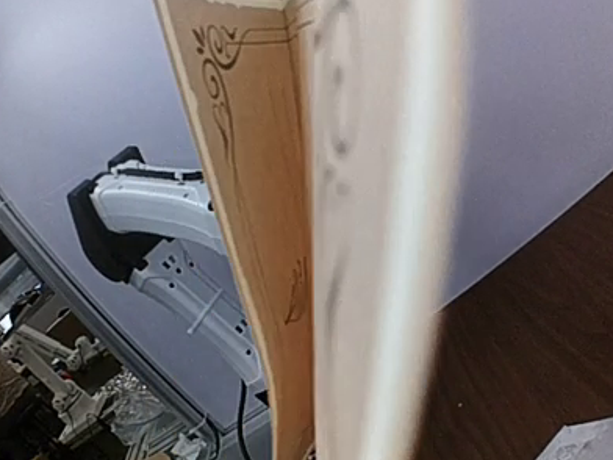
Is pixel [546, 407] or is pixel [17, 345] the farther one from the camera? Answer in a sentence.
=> Comparing pixel [17, 345] and pixel [546, 407], the more distant object is pixel [17, 345].
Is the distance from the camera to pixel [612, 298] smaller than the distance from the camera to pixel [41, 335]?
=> Yes
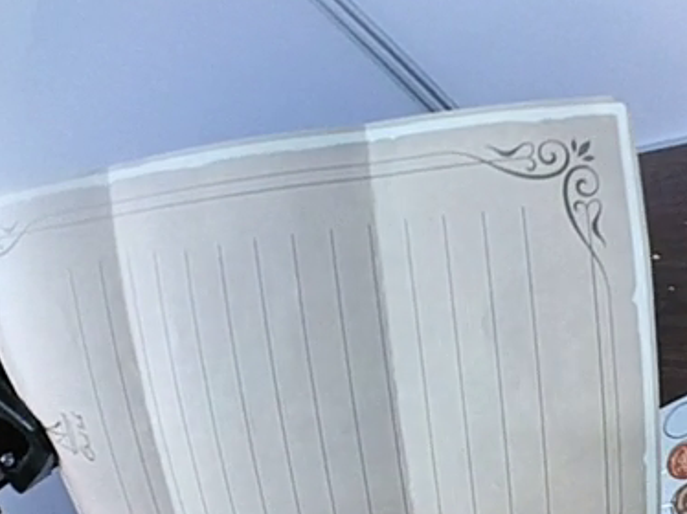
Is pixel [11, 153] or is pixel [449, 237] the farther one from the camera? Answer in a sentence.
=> Comparing pixel [449, 237] and pixel [11, 153], the more distant object is pixel [11, 153].
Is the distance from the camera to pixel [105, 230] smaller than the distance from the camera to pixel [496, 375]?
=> No
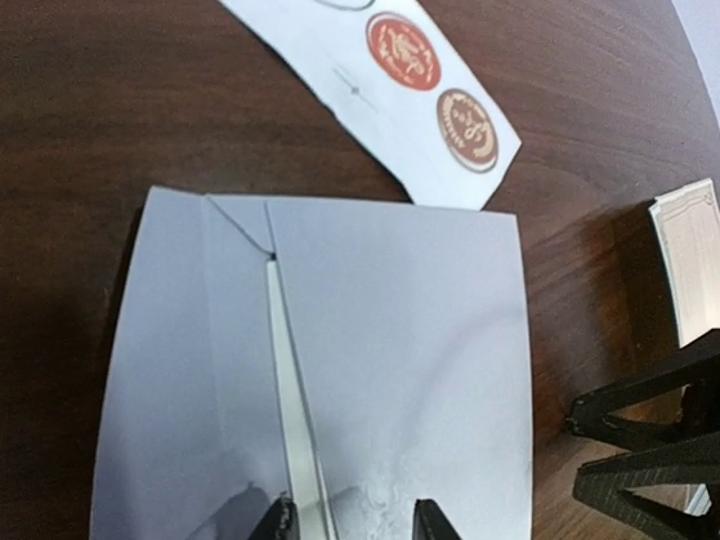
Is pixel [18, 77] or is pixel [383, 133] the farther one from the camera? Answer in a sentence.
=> Comparing pixel [383, 133] and pixel [18, 77], the more distant object is pixel [383, 133].
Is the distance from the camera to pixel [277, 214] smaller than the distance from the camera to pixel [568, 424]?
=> Yes
